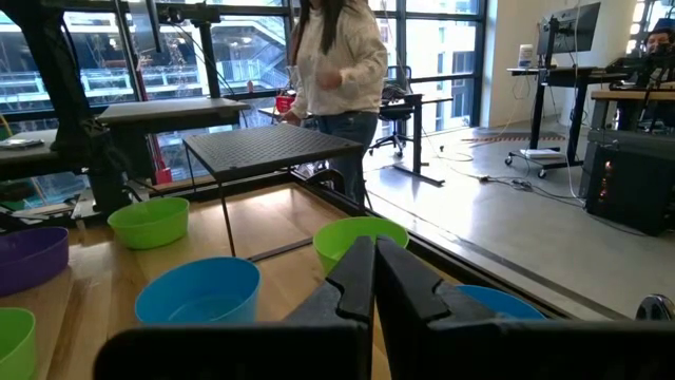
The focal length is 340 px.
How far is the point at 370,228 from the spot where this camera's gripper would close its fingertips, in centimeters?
37.4

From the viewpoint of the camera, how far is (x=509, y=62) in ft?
16.83

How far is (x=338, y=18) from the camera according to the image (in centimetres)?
137.6

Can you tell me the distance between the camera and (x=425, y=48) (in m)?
4.64

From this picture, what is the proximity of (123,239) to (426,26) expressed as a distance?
4857mm

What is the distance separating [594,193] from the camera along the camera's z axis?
101.35 inches

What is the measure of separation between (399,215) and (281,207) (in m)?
2.19

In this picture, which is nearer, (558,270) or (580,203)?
(558,270)

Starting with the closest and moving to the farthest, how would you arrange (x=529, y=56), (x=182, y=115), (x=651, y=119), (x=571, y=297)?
(x=182, y=115), (x=571, y=297), (x=651, y=119), (x=529, y=56)

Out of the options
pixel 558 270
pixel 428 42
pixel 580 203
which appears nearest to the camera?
pixel 558 270

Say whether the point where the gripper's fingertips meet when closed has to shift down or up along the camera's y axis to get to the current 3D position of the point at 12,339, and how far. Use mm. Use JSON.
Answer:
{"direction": "down", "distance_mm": 121}

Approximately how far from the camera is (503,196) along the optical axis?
3.00 meters

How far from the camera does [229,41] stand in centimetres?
333.3

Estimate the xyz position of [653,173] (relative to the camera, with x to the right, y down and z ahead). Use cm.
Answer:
(202.3, -11.8, 220.8)

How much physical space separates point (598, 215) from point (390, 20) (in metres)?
3.19

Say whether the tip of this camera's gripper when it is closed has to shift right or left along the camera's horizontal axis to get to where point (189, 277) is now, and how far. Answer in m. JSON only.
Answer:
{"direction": "left", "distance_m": 0.187}

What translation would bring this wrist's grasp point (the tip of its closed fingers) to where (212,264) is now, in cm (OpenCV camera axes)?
(-16.3, 6.6, 28.9)

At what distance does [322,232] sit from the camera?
18.07 inches

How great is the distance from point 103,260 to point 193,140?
0.797 ft

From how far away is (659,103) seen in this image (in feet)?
7.82

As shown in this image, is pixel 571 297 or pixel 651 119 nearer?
pixel 571 297

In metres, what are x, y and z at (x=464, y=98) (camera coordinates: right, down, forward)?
(1.848, -1.417, 5.196)

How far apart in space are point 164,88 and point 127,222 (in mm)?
3079

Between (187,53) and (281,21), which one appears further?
(281,21)

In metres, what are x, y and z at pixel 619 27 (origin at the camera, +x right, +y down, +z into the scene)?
(3.039, -1.801, 3.724)

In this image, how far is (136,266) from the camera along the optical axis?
0.48 m

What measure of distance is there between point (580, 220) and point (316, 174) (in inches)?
99.96
